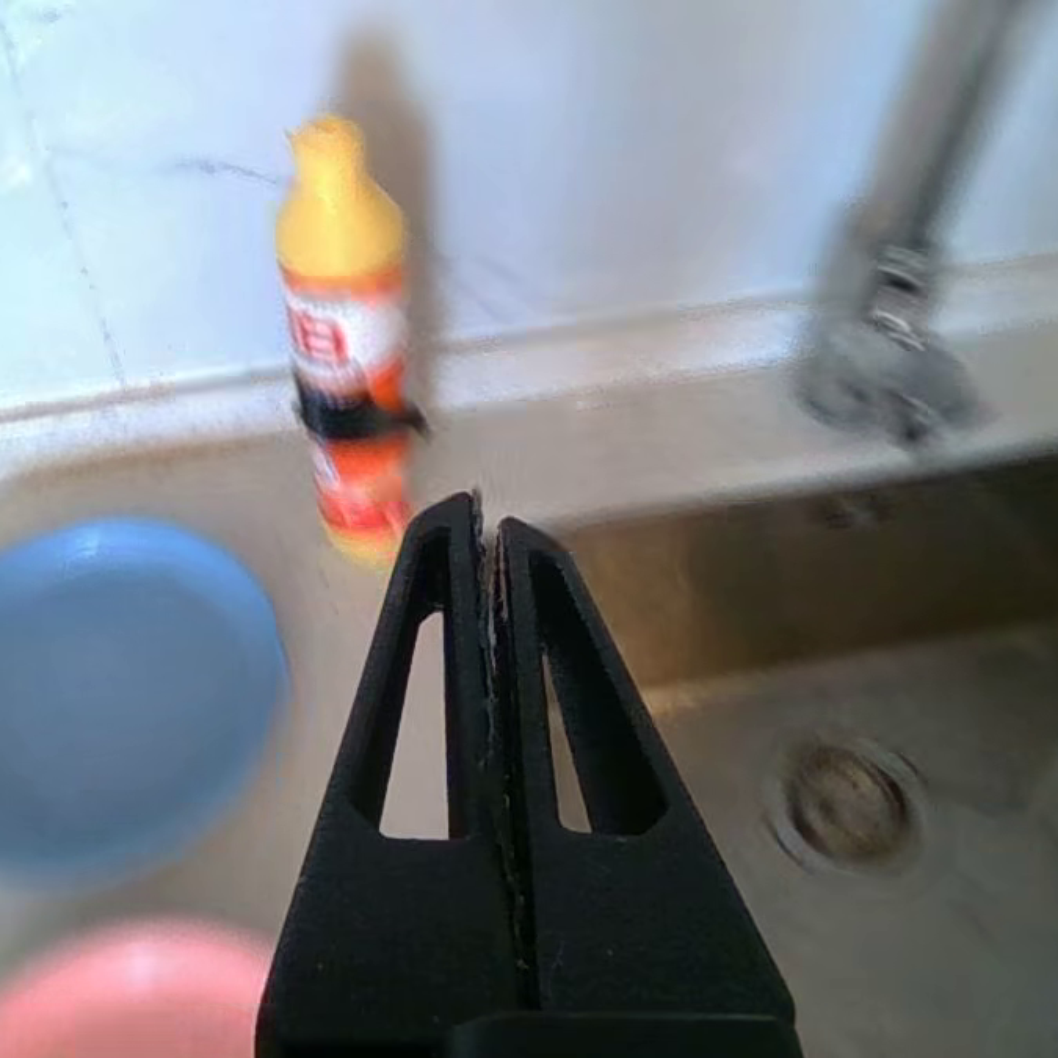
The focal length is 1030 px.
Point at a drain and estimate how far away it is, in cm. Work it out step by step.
Pixel: (847, 812)
Endpoints: (778, 796), (917, 812)
Size in pixels = √((917 − 778)² + (812 − 796)²) = 140 px
Actual size ≈ 9.4 cm
Depth = focal length × actual size ÷ size in pixels = 1030 × 9.4 ÷ 140 = 69.2 cm
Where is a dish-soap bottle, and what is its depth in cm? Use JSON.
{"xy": [337, 213], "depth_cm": 43.1}
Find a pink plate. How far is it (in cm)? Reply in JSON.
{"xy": [129, 1008], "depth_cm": 42.6}
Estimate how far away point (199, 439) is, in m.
0.676
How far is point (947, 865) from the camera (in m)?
0.685
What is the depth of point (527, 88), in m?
0.527
